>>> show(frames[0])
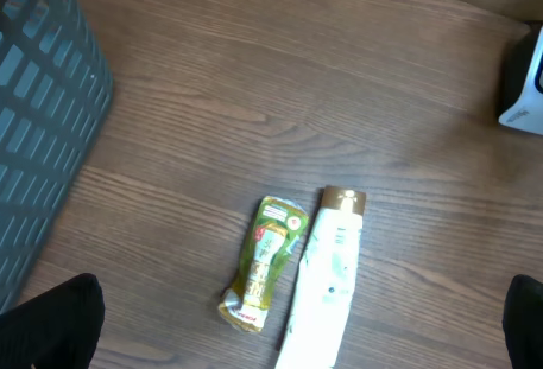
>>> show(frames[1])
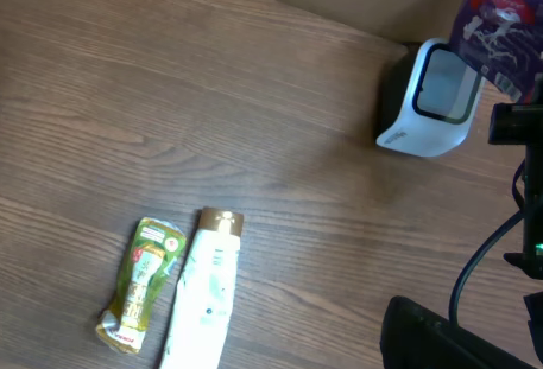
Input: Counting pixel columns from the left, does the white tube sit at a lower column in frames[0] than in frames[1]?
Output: no
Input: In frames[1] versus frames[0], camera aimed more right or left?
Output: right
